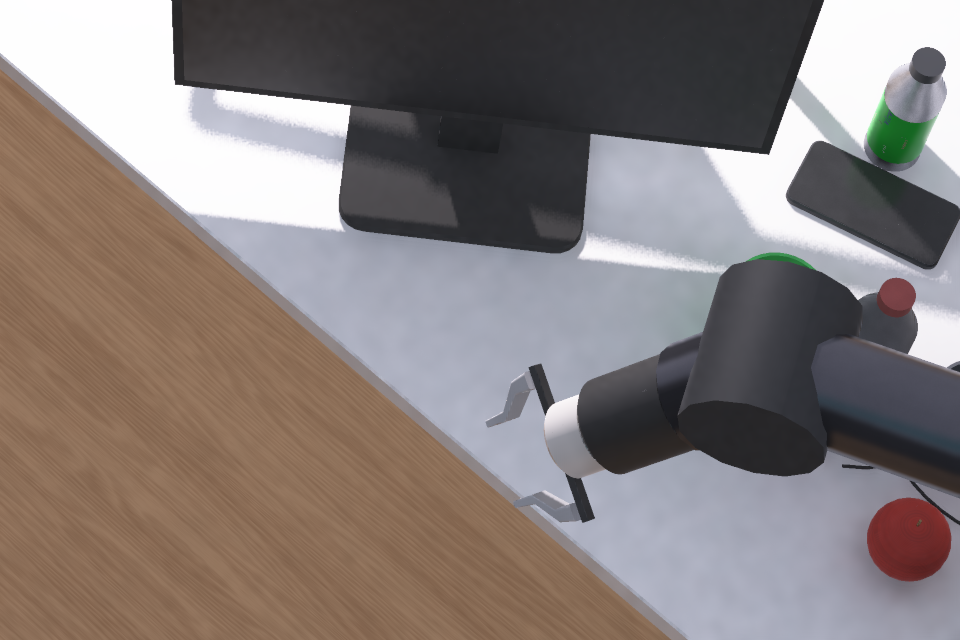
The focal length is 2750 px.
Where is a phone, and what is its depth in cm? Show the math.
Position in the image: (873, 204)
Edge pixels: (799, 168), (948, 240)
Span in pixels = √((948 − 799)² + (240 − 168)²) = 165 px
True span ≈ 14.9 cm
Distance from the camera = focal length × true span / span in pixels = 2750 × 14.9 / 165 = 248.3 cm
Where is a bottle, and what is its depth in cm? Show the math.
Position in the image: (907, 111)
Edge pixels: (881, 96), (935, 120)
Span in pixels = √((935 − 881)² + (120 − 96)²) = 59 px
True span ≈ 5.2 cm
Distance from the camera = focal length × true span / span in pixels = 2750 × 5.2 / 59 = 242.4 cm
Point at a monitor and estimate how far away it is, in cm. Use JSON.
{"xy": [501, 94], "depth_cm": 237.3}
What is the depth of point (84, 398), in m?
3.170
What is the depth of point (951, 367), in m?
2.348
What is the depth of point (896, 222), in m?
2.490
